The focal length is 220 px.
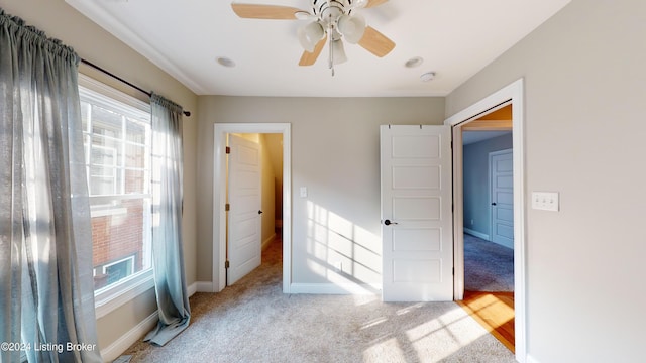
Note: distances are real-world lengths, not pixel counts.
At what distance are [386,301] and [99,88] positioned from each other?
3152 mm

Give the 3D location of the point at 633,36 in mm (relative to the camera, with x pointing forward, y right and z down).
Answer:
(1059, 1485, -693)

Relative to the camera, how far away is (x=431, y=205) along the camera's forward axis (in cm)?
249

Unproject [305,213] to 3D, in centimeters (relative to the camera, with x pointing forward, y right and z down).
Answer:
(271, -22, 39)

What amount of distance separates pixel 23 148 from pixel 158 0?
110 cm

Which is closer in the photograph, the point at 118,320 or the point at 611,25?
the point at 611,25

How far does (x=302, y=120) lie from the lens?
2721 mm

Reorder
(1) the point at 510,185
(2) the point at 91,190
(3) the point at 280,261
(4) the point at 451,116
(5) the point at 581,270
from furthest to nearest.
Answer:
(1) the point at 510,185, (3) the point at 280,261, (4) the point at 451,116, (2) the point at 91,190, (5) the point at 581,270

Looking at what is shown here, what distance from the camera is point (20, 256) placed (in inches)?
41.9

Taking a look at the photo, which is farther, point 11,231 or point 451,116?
point 451,116

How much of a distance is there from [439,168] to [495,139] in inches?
149

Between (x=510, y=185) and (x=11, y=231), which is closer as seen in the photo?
(x=11, y=231)

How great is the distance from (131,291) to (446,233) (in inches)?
120

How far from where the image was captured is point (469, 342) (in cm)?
186

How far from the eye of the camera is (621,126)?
1.10 m

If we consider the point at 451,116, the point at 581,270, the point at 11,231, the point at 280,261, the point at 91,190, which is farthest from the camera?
the point at 280,261

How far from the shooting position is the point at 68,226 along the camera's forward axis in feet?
4.07

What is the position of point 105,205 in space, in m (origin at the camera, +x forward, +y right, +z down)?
(1.70, -1.67, 0.18)

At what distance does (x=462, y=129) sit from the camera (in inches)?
105

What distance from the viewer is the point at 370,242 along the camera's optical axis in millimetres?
2668

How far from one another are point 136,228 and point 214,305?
1.12 meters

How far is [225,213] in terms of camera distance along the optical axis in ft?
9.26

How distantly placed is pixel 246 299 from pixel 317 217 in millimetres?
1219
